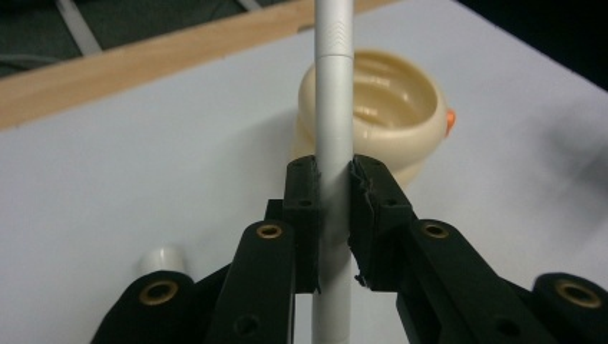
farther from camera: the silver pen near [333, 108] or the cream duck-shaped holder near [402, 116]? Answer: cream duck-shaped holder
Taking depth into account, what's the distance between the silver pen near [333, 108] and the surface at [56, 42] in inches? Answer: 64.6
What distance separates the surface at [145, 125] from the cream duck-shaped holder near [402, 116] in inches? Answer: 8.9
